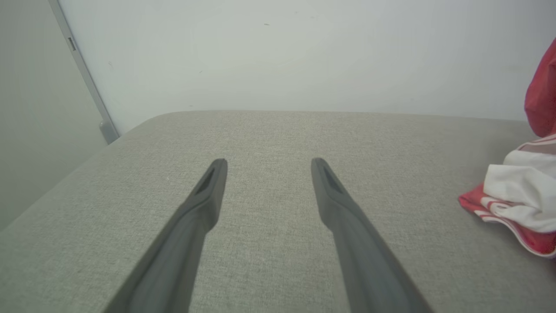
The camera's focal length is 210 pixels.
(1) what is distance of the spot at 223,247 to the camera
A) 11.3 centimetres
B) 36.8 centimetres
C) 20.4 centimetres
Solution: C
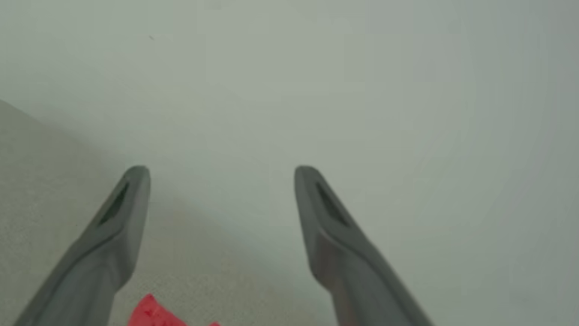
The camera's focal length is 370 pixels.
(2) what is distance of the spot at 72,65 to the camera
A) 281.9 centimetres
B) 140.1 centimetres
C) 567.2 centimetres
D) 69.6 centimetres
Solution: D
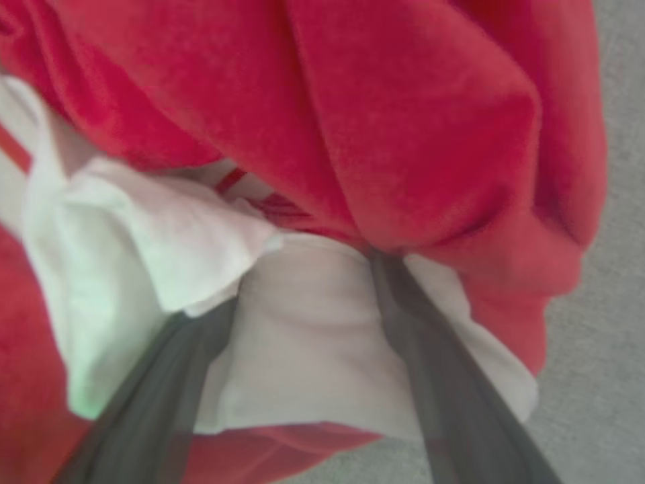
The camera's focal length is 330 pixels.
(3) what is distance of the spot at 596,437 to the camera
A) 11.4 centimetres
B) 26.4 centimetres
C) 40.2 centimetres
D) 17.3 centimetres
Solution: A
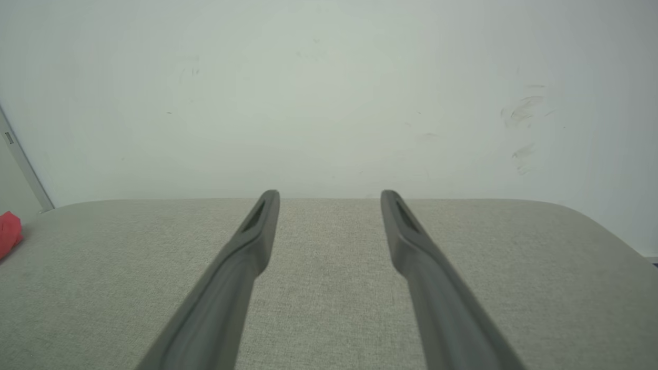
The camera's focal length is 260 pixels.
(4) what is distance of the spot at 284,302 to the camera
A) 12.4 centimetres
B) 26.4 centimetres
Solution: B
